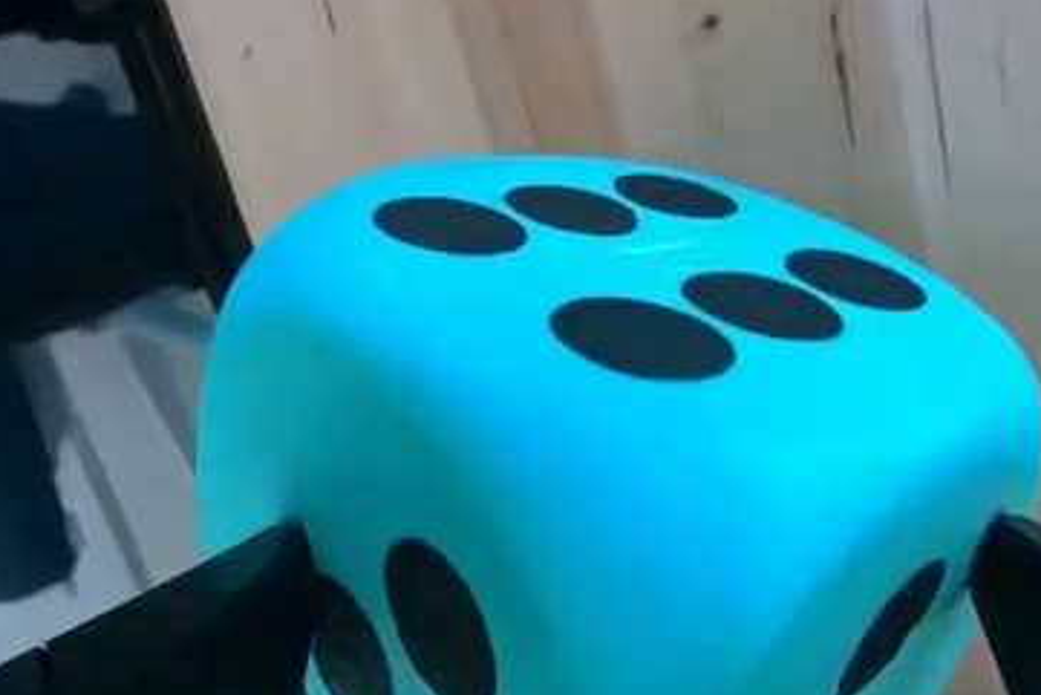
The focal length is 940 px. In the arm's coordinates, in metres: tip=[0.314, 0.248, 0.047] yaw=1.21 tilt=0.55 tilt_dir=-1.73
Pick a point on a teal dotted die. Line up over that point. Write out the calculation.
Teal dotted die: pixel (632, 422)
Spot straight below the gripper: (672, 576)
Error right in the image ≈ 0.005 m, ignoring height (the point only appears left of the landing spot because of the viewpoint)
Error up in the image ≈ 0.031 m
Image right, in the arm's axes = (cos(yaw), sin(yaw)) = (cos(1.21), sin(1.21)) = (0.353, 0.936)
Image up, in the arm's axes = (-sin(yaw), cos(yaw)) = (-0.936, 0.353)
Move = error right × image right + error up × image up = 0.005 × (0.353, 0.936) + 0.031 × (-0.936, 0.353) = (-0.027, 0.016) m
Target = tip + move = (0.314, 0.248) + (-0.027, 0.016) = (0.287, 0.264) m
Distance to move = √((-0.027)² + 0.016²) = 0.031 m
Lined up before moving (within 0.02 m)? 0.031 ≥ 0.02, so no
